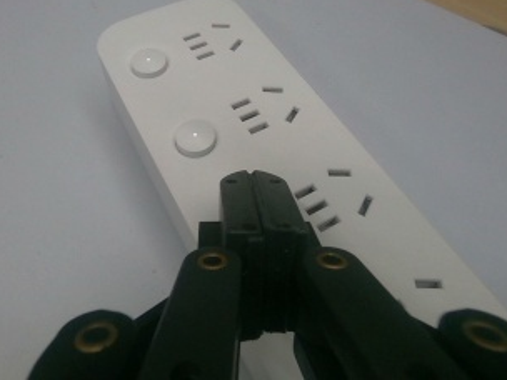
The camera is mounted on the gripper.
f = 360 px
How far into the scene is the round button near (195, 134), counting from the camera?
A. 12.7 centimeters B. 20.6 centimeters
A
Give your best guess for how wide the round button near (195, 134) is.
A. 1.4 centimeters B. 2.8 centimeters
A
Let me know the depth of the white power strip.
A. 29.0 centimeters B. 62.8 centimeters C. 13.4 centimeters
C
